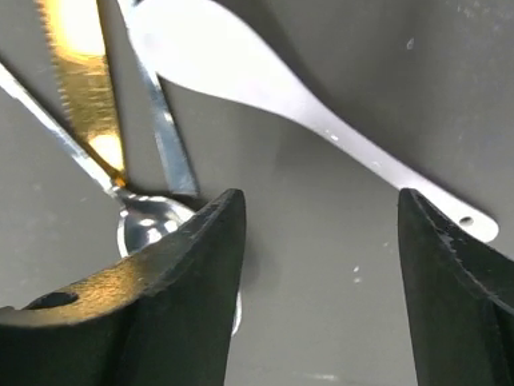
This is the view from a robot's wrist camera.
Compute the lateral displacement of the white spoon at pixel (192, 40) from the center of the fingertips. Close to 3.3 centimetres left.
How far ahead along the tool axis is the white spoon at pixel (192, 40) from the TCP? About 2.6 centimetres, forward only.
